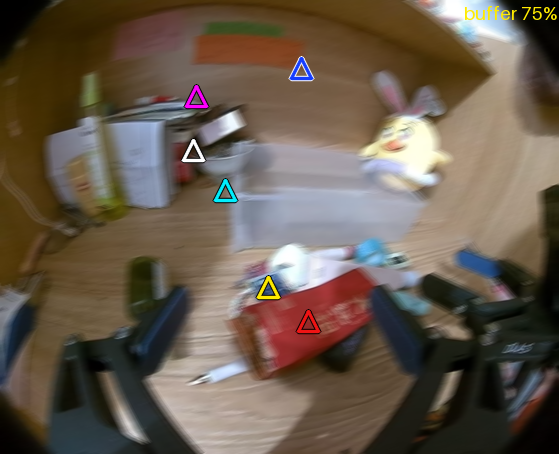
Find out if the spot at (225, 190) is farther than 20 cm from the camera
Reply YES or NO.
YES
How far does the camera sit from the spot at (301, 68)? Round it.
Along the camera's viewing axis, the spot at (301, 68) is 34 cm out.
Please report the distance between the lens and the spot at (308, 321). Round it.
Measured from the camera, the spot at (308, 321) is 15 cm away.
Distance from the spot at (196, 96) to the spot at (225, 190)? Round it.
The Euclidean distance from the spot at (225, 190) to the spot at (196, 96) measures 20 cm.
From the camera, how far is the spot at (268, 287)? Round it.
The range from the camera to the spot at (268, 287) is 19 cm.
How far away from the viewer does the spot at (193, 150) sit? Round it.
In this image, the depth of the spot at (193, 150) is roughly 33 cm.
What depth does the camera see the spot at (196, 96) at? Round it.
Along the camera's viewing axis, the spot at (196, 96) is 34 cm out.
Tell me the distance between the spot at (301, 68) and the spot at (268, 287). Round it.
Measured point to point, the spot at (301, 68) and the spot at (268, 287) are 40 cm apart.
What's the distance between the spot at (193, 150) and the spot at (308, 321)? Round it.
The spot at (193, 150) and the spot at (308, 321) sit about 32 cm from each other.
